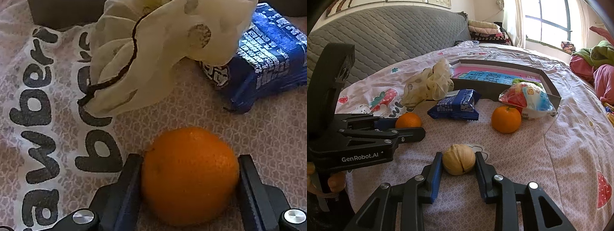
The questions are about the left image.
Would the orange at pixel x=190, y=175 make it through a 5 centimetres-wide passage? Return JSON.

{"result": true}

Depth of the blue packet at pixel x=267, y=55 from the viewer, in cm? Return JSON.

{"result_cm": 13.4}

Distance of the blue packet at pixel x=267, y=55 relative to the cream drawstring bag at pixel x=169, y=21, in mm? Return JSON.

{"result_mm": 59}

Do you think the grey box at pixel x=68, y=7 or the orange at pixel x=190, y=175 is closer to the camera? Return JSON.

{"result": "orange"}

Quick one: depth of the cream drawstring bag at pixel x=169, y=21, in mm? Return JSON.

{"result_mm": 94}

